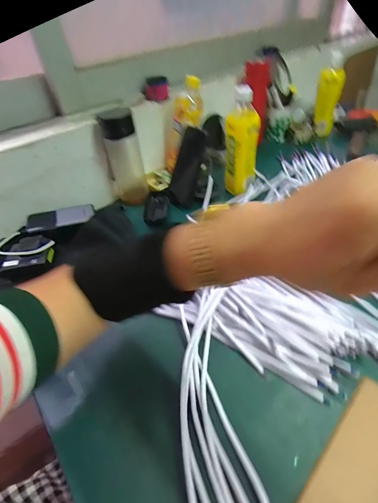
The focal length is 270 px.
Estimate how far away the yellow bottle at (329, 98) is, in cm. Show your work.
Opposite edges: (334, 68), (319, 137)
Actual size ≈ 20.6 cm
Apparent size = √((334 - 319)² + (137 - 68)²) = 71 px
Depth = focal length × actual size / apparent size = 270 × 20.6 / 71 = 78.3 cm
